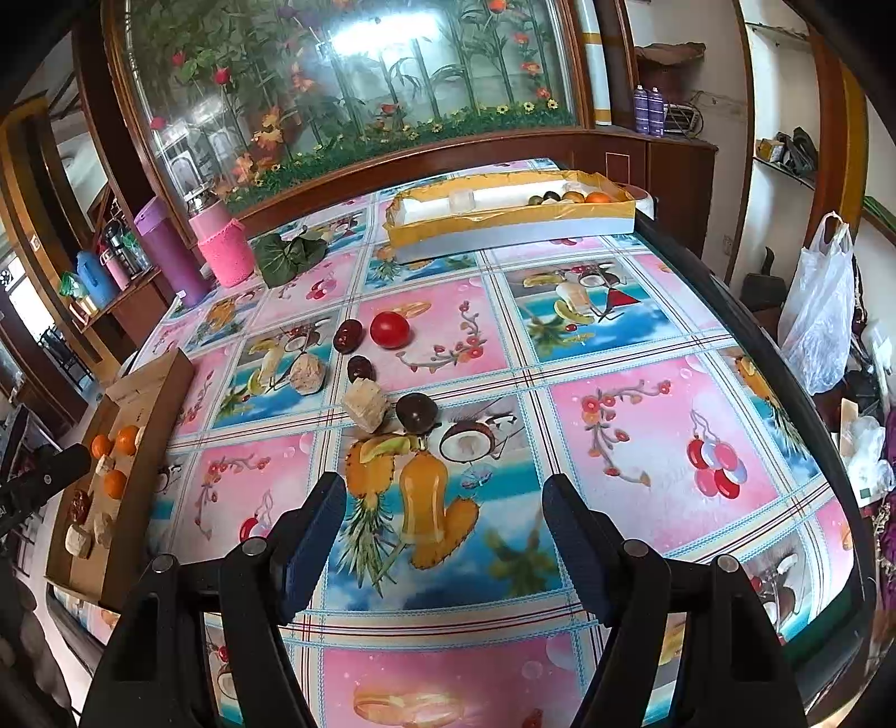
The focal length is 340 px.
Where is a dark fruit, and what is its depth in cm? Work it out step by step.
Pixel: (416, 413)
Edges: (407, 394), (429, 431)
Apparent size = √((429 - 407)² + (431 - 394)²) = 43 px
Physical size ≈ 2.7 cm
Depth = focal length · physical size / apparent size = 340 · 2.7 / 43 = 21.3 cm
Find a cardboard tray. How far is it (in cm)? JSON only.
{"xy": [163, 387], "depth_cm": 27.3}
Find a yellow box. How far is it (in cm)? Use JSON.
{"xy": [504, 230], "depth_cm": 33.7}
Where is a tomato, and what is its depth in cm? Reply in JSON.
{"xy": [390, 329], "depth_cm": 26.4}
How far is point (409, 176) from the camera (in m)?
1.124
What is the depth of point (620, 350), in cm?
22.7
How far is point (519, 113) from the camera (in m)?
1.010
